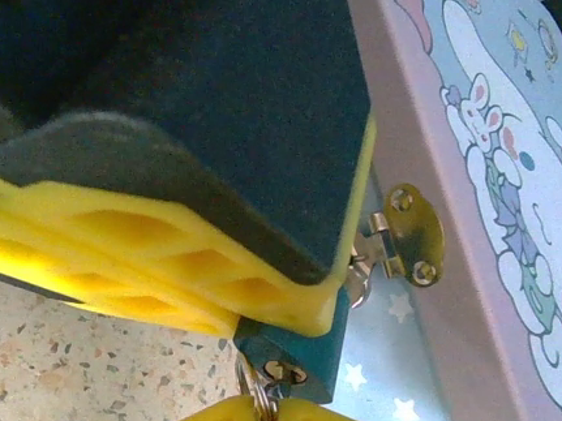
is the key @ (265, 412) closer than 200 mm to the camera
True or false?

true

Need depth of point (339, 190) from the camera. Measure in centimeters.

That's 6.1 cm.

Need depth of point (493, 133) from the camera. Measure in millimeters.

Close to 133 mm.

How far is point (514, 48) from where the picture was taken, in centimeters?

That's 16.4 cm.

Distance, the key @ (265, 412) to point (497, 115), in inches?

~3.9 in

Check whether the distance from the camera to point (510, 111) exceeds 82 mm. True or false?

true

